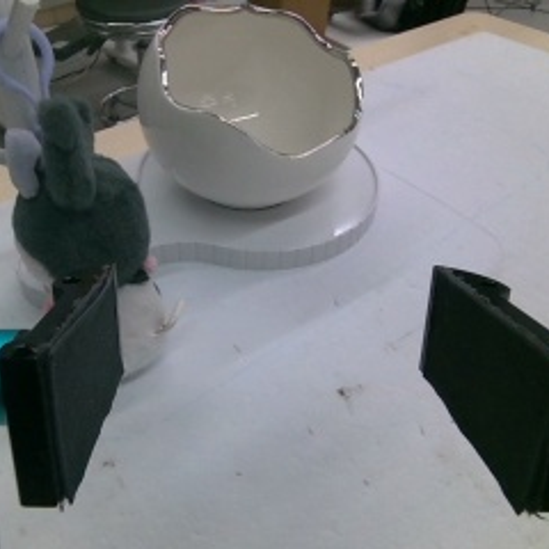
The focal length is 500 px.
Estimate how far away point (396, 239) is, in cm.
32.0
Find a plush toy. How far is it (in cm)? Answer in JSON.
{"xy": [81, 225], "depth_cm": 19.5}
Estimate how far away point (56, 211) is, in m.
0.192
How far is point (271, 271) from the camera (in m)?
0.299
